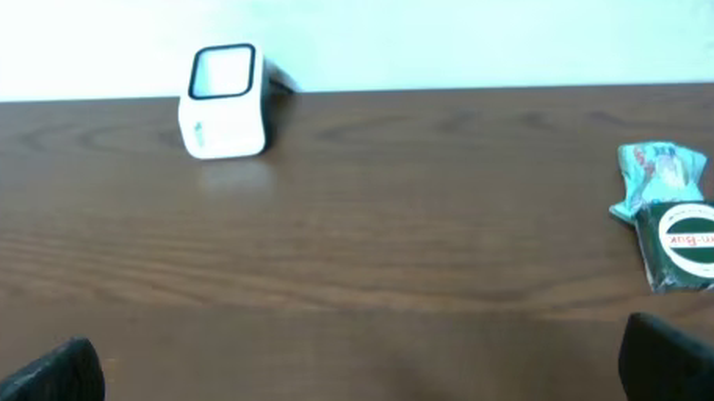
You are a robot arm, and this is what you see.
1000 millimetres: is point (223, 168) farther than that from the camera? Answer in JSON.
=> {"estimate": false}
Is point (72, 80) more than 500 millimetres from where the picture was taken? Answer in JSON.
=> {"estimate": true}
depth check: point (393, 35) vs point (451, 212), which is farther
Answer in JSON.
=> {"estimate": "point (393, 35)"}
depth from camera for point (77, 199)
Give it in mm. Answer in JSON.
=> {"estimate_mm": 526}
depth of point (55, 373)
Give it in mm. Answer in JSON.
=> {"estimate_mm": 79}
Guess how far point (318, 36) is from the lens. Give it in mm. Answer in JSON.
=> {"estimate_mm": 609}
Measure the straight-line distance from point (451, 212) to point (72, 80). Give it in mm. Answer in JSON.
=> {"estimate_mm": 558}
